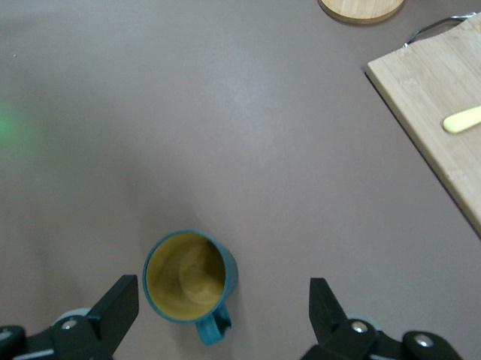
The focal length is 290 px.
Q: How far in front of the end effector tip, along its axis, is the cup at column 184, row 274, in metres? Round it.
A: 0.18 m
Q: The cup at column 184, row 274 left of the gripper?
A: yes
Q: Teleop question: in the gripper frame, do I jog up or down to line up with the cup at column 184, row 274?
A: down
